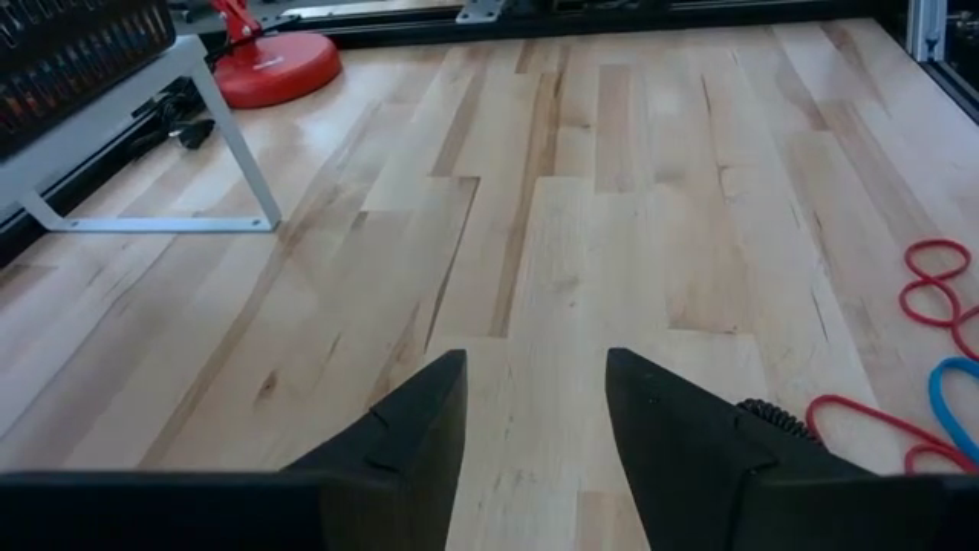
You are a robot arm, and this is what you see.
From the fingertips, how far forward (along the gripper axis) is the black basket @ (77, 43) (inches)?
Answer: Around 5.5 in forward.
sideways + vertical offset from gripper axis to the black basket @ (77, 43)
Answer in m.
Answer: You'd move 0.193 m left and 0.079 m up.
